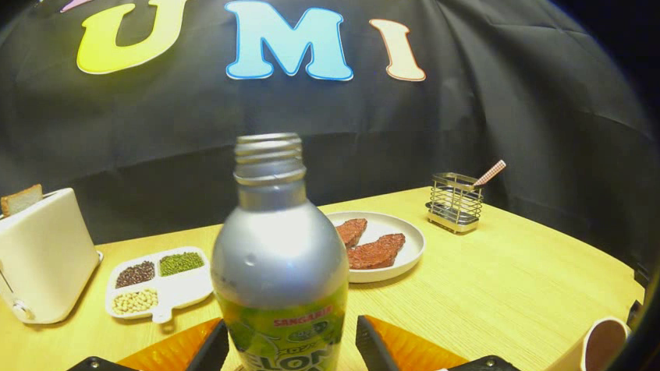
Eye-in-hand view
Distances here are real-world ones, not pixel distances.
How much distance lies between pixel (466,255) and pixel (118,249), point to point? 61.5 centimeters.
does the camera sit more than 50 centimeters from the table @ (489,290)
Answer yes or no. No.
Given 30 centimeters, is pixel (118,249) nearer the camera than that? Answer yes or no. No.
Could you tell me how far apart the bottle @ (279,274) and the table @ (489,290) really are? 28.4 centimeters.
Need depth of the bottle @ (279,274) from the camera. 8.1 centimeters.
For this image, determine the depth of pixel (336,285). 9.3 centimeters.
